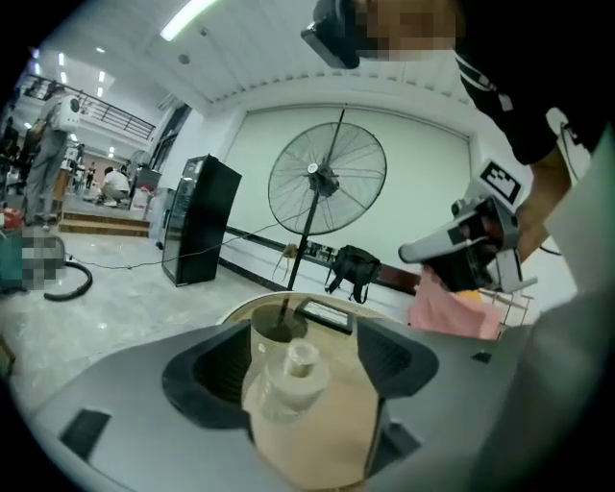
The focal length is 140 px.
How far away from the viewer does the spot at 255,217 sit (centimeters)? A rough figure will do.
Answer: 186
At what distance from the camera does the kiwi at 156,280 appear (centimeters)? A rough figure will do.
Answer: not found
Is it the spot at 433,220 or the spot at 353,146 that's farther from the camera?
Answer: spot at 433,220
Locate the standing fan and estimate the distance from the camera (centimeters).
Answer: 328,177, 85 cm
